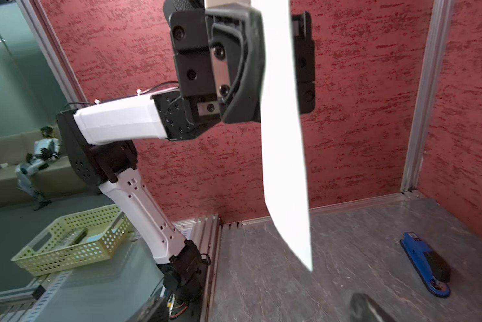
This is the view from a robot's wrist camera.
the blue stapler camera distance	0.49 m.
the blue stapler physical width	0.06 m.
